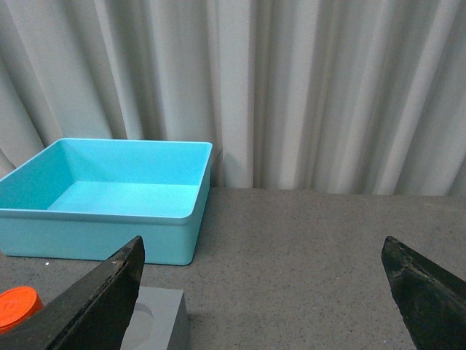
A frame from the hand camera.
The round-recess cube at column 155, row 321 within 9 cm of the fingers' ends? No.
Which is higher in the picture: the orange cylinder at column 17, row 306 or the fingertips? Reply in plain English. The fingertips are higher in the picture.
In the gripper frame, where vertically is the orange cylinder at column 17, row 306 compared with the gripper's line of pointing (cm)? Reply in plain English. 18.2 cm down.
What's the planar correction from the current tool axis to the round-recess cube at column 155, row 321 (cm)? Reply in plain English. Move the gripper 8.2 cm left and 18.5 cm down.
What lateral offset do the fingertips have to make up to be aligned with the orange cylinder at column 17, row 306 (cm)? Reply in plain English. Just about 22.2 cm left.
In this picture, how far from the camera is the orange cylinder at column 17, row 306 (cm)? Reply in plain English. It's 28.5 cm away.
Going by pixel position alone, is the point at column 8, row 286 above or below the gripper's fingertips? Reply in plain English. The point at column 8, row 286 appears below the gripper's fingertips in the picture.
